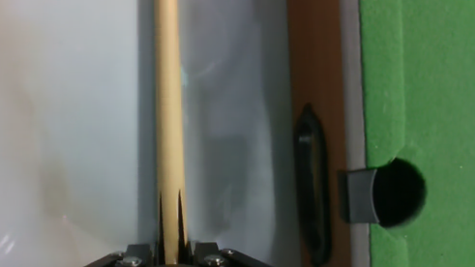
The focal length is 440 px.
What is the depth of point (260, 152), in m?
0.263
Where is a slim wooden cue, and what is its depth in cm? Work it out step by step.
Position in the image: (171, 172)
Edges: (157, 111), (181, 110)
Size in pixels = √((181 − 157)² + (111 − 110)²) = 24 px
Physical size ≈ 1.3 cm
Distance = focal length × physical size / size in pixels = 440 × 1.3 / 24 = 23.8 cm
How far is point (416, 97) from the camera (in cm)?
20.8
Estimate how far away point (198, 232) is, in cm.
26.4
